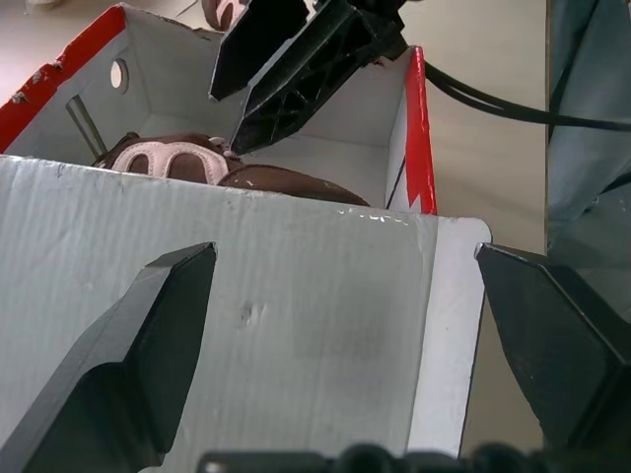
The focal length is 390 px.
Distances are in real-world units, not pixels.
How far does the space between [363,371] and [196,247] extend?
65 mm

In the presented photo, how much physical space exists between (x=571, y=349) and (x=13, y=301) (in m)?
0.154

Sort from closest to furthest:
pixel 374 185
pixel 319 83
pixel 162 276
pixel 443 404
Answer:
pixel 162 276 → pixel 443 404 → pixel 319 83 → pixel 374 185

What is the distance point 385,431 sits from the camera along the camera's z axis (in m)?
0.119

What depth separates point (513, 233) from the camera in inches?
9.76

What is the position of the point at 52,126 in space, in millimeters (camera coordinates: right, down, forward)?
(-125, -54, 182)

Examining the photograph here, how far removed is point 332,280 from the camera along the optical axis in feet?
0.411

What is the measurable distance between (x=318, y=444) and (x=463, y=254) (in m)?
0.074

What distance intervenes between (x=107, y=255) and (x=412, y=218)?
10.1 cm

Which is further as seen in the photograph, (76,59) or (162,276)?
(76,59)

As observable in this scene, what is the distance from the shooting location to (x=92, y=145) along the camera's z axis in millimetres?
213

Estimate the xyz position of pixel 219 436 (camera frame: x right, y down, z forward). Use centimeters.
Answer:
(-3.0, 6.1, 11.9)

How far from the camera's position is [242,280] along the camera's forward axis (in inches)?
4.97

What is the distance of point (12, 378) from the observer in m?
0.120

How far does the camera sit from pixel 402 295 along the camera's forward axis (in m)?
0.124

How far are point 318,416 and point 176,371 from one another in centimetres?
6.1

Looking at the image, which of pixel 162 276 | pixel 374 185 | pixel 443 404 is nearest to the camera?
pixel 162 276

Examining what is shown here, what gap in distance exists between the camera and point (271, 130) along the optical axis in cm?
17.3

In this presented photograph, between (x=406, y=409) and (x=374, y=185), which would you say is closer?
(x=406, y=409)

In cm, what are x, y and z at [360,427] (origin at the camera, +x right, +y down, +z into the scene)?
(1.4, 5.8, 11.9)

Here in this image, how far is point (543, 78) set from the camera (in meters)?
0.356

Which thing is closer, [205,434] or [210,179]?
[205,434]
